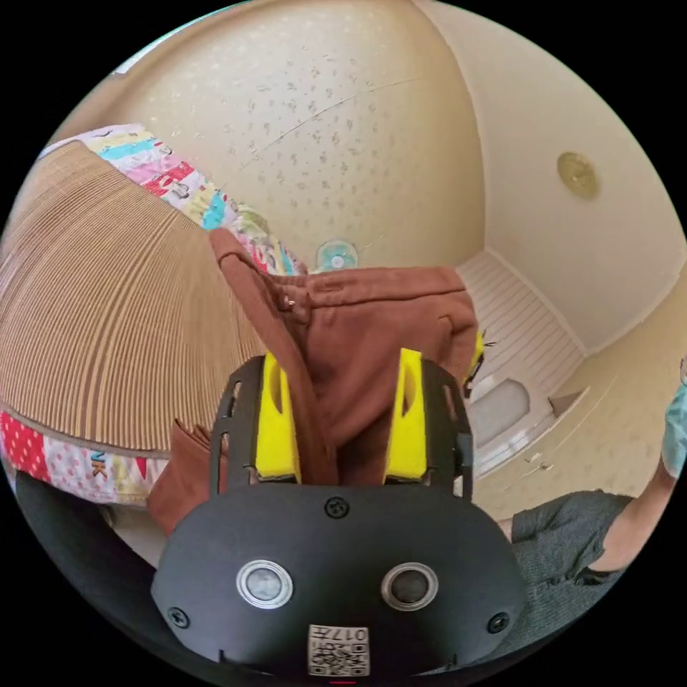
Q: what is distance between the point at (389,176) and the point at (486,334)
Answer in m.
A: 2.52 m
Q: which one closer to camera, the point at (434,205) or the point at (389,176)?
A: The point at (389,176)
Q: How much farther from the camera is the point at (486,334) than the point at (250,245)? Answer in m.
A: 1.42 m
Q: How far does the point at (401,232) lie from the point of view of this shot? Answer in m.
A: 2.28 m
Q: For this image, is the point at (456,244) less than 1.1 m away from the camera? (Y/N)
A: N
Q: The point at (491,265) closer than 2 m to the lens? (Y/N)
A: N
